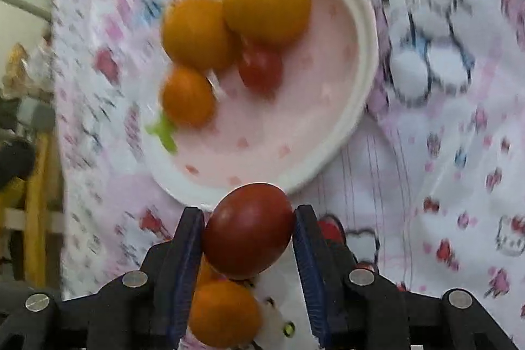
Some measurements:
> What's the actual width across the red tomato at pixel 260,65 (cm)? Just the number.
3.1
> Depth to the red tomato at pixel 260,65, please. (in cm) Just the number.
21.8
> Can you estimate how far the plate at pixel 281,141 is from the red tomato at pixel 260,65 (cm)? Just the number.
5.2
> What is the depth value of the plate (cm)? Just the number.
21.8
